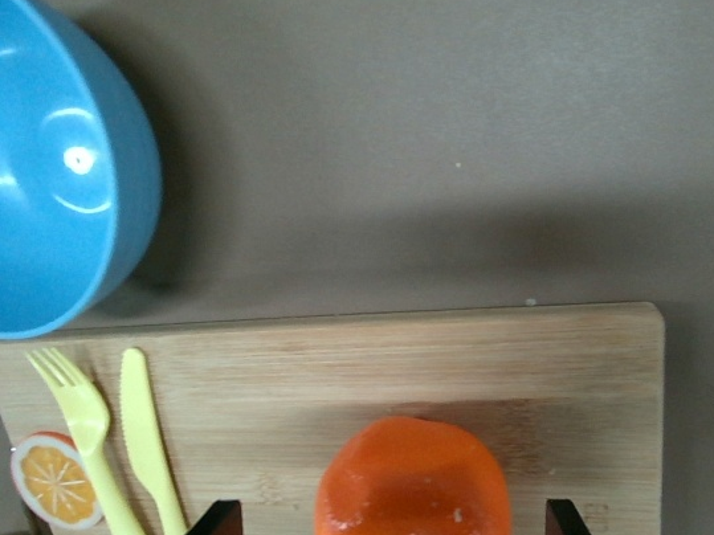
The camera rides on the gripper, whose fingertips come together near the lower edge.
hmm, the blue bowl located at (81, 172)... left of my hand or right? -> left
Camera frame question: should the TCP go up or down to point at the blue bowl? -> up
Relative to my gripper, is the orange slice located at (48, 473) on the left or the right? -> left
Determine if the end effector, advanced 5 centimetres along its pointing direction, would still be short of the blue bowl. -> yes
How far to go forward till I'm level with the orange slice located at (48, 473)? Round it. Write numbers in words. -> ten centimetres
